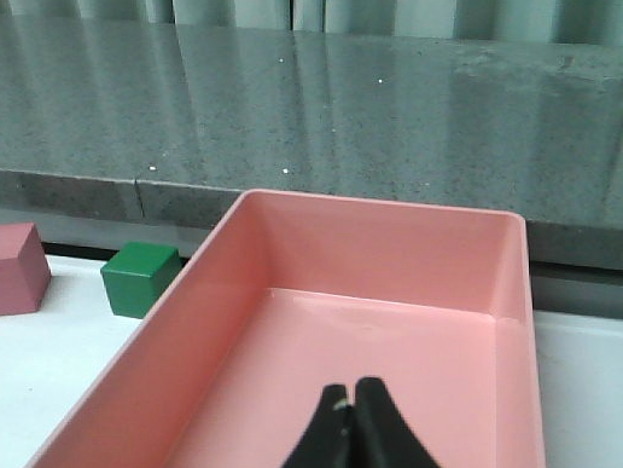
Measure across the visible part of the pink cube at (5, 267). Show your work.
Actual size ~ 7.8 cm
Edges: (3, 225), (9, 313)
Size in the image = sqrt((9 - 3)**2 + (313 - 225)**2) = 88 px
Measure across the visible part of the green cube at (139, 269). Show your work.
Actual size ~ 6.8 cm
Edges: (111, 306), (160, 244)
Size in the image = sqrt((160 - 111)**2 + (306 - 244)**2) = 79 px
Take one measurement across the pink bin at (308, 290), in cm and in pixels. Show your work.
Actual size ~ 24.7 cm
Edges: (96, 382), (535, 370)
Size in the image = sqrt((535 - 96)**2 + (382 - 370)**2) = 439 px
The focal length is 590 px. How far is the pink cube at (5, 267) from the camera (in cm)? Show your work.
Distance = focal length * actual size / size in the image = 590 * 7.8 / 88 = 52.3 cm
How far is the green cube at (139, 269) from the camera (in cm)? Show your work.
Distance = focal length * actual size / size in the image = 590 * 6.8 / 79 = 50.8 cm
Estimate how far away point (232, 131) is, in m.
0.653
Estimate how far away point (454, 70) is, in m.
0.862
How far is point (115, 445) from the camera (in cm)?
34.4
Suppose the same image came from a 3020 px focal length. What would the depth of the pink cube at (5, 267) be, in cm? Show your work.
Distance = focal length * actual size / size in the image = 3020 * 7.8 / 88 = 267.7 cm
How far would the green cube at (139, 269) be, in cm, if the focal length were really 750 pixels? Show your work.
Distance = focal length * actual size / size in the image = 750 * 6.8 / 79 = 64.6 cm
